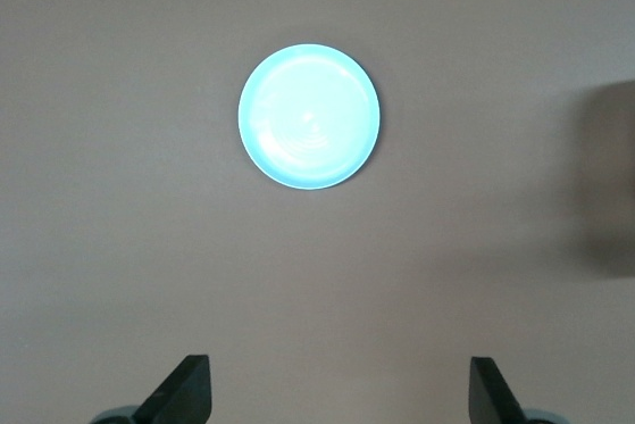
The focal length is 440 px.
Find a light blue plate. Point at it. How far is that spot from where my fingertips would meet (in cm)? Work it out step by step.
Where the fingertips would meet: at (339, 381), depth: about 16.4 cm
Light blue plate: at (309, 102), depth: about 57.8 cm
Forward = object depth - fingertip depth = 57.8 - 16.4 = 41.4 cm
Right of the fingertips: about -6.5 cm
Down from the fingertips: about -21.0 cm
Distance = sqrt(forward^2 + right^2 + down^2) = sqrt(41.4^2 + (-6.5)^2 + (-21.0)^2) = 46.9 cm
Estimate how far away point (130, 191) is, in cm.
61.0
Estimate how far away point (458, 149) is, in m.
0.58
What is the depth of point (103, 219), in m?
0.62
